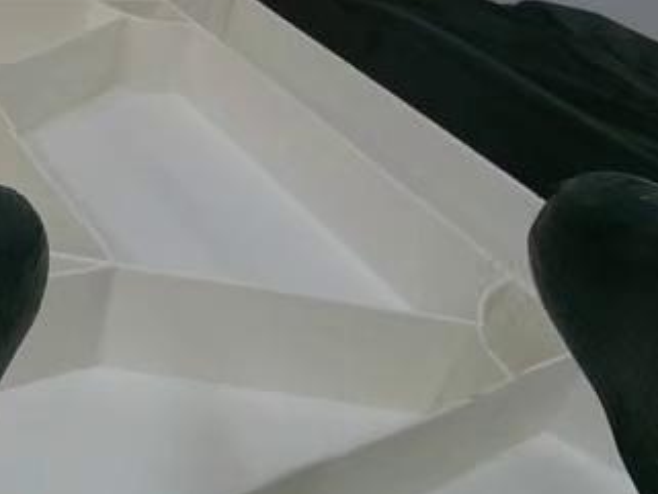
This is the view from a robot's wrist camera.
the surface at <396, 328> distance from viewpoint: 9.5 in
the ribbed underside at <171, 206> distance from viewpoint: 12.2 in
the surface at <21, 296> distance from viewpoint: 3.5 in
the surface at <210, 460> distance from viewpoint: 8.5 in
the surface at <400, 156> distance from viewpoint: 12.9 in
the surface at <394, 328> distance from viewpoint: 9.5 in
